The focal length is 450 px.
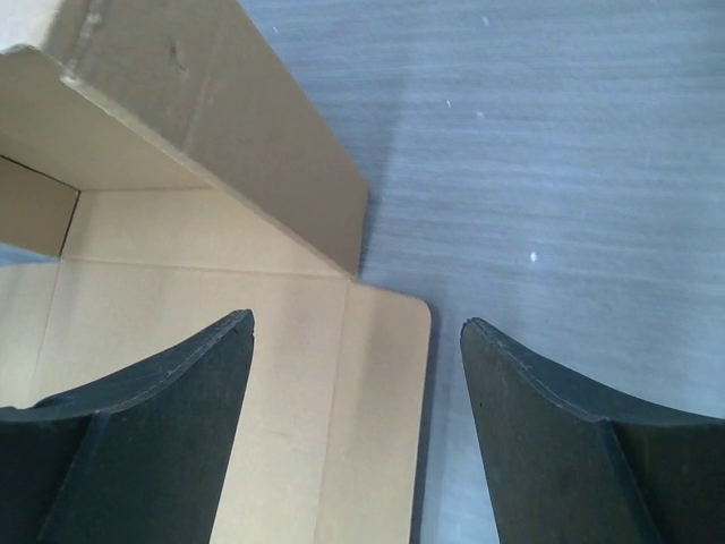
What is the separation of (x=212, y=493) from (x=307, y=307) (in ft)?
0.528

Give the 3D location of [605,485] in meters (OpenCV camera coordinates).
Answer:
(0.035, 0.031, 0.063)

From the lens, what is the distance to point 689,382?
19.9cm

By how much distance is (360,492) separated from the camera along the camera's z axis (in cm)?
23.7

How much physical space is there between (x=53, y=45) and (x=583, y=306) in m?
0.227

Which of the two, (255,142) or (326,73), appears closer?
(255,142)

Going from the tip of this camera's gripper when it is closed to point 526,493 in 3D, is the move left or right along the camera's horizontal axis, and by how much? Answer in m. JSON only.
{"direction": "right", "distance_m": 0.037}

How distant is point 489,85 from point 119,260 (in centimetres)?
28.7

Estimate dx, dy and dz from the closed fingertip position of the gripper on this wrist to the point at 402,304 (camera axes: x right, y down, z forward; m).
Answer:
(0.025, 0.001, 0.102)

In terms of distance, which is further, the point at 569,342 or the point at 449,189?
the point at 449,189

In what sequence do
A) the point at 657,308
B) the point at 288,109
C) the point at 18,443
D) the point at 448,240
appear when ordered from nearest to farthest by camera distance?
the point at 18,443 < the point at 288,109 < the point at 657,308 < the point at 448,240

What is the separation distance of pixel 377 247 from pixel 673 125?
16.6 cm

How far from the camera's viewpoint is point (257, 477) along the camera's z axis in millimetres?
259

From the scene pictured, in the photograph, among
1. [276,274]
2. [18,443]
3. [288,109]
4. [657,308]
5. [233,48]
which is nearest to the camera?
[18,443]

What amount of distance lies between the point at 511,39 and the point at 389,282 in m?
0.163

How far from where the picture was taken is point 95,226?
0.348m

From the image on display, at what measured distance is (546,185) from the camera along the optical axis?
23.9 centimetres

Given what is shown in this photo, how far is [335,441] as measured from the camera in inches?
9.76

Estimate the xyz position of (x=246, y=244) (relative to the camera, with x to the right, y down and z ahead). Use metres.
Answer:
(-0.079, -0.018, 0.296)

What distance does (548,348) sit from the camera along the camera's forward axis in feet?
0.728

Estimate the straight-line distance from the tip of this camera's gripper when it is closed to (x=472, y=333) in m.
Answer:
0.038

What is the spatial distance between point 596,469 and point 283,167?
15.2cm

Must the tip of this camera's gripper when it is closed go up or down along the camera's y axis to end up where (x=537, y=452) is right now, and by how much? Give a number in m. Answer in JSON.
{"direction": "down", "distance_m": 0.018}

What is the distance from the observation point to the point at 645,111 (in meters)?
0.230

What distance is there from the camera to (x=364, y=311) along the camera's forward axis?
0.259 meters

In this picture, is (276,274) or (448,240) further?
(276,274)

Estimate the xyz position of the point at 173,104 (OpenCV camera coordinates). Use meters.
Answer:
(-0.054, -0.047, 0.125)
